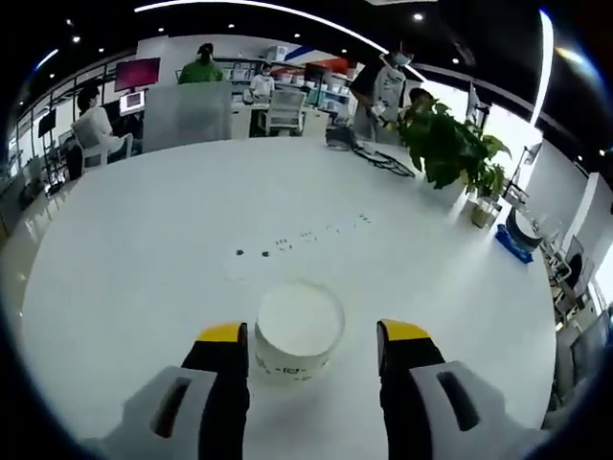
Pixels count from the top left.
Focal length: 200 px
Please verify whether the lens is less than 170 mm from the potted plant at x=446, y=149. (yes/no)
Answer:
no
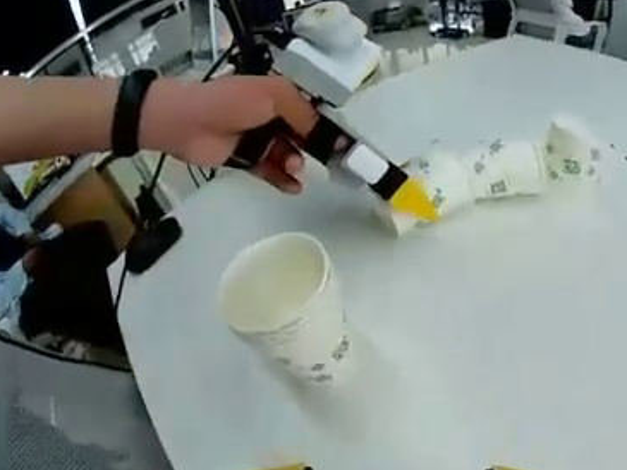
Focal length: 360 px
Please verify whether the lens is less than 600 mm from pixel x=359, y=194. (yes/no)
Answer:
yes
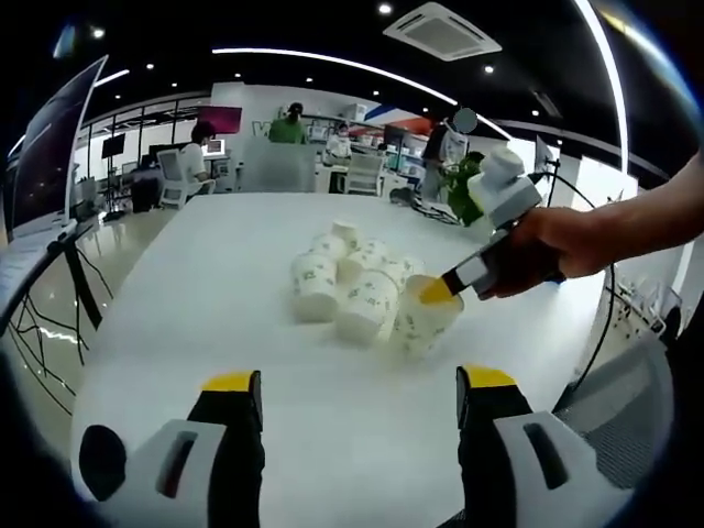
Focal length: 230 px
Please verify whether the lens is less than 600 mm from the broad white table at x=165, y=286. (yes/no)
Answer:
yes
